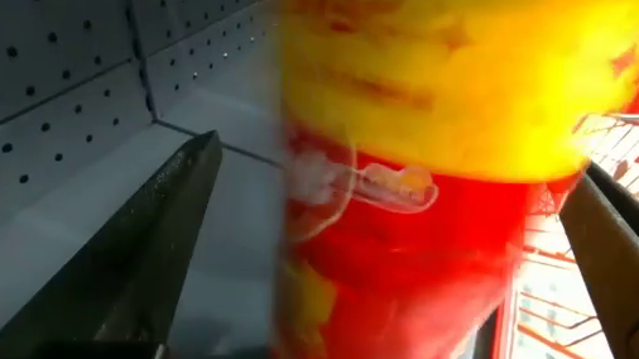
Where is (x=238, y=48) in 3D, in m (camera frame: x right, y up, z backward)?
(-0.085, 0.137, -0.439)

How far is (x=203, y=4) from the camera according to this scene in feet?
1.22

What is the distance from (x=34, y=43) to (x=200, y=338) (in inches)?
7.69

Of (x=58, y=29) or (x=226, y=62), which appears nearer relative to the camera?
(x=58, y=29)

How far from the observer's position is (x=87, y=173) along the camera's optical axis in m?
0.30

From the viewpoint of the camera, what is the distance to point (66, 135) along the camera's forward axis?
0.950ft

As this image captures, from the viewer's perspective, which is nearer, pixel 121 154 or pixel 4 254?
pixel 4 254

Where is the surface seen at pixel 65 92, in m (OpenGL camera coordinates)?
(-0.165, 0.057, -0.280)

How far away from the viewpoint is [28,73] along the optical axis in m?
0.26

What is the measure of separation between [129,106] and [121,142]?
1.12 inches

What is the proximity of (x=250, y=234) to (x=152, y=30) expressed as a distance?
0.18 meters

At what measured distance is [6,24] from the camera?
235 mm

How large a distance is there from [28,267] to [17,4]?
14.4 centimetres

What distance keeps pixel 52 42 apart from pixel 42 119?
0.05 m

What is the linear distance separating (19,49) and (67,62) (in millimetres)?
31

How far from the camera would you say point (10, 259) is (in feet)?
0.79

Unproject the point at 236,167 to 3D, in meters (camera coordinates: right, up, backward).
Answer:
(-0.061, 0.009, -0.314)

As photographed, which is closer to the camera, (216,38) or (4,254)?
(4,254)

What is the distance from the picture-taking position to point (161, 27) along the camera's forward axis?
0.34m

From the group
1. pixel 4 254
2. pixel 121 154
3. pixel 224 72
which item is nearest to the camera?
pixel 4 254

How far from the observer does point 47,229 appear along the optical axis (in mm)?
260

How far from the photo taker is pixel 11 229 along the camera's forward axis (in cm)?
25.7

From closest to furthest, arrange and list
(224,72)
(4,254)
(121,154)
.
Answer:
1. (4,254)
2. (121,154)
3. (224,72)
